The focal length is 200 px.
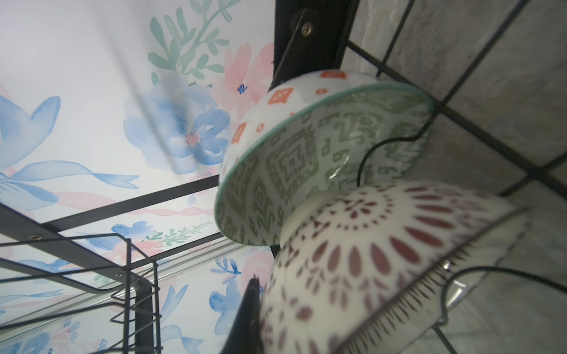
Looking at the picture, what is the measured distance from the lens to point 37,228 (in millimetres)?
126

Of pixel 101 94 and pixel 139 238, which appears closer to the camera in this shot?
pixel 101 94

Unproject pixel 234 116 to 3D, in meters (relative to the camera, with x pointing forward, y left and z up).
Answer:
(0.288, 0.050, 0.083)

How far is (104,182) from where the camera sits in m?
0.294

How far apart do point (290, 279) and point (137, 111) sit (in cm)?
26.0

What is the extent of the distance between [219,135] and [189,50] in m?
0.116

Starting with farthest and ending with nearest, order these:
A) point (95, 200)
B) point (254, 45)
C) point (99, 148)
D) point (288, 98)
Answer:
1. point (95, 200)
2. point (99, 148)
3. point (254, 45)
4. point (288, 98)

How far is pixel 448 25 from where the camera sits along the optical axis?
0.089m

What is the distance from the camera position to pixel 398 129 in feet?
0.344

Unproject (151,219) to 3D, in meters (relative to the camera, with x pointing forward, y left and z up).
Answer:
(0.397, 0.233, -0.079)

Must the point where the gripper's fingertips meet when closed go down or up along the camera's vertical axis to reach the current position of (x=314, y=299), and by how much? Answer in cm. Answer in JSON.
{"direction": "up", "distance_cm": 2.0}

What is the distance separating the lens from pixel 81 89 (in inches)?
7.91

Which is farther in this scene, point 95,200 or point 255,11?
point 95,200

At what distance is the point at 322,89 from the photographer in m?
0.069

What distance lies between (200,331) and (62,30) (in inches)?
22.80

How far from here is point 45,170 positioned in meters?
0.249

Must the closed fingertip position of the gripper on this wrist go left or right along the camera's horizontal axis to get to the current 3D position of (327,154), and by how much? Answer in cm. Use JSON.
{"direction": "right", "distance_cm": 4.7}

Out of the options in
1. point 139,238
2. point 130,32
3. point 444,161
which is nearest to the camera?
point 444,161

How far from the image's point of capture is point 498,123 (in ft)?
0.270

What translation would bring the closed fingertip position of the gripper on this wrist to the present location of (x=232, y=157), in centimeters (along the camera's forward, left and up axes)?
(-1.7, 1.3, 5.8)

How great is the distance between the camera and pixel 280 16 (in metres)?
0.101

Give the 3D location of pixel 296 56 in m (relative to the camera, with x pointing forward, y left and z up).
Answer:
(0.112, -0.016, 0.064)

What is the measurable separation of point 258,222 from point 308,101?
90 millimetres

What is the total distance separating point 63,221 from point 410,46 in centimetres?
23.7

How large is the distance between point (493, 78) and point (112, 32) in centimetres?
26.5

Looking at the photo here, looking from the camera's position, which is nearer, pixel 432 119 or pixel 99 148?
pixel 432 119

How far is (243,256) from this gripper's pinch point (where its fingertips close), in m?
0.539
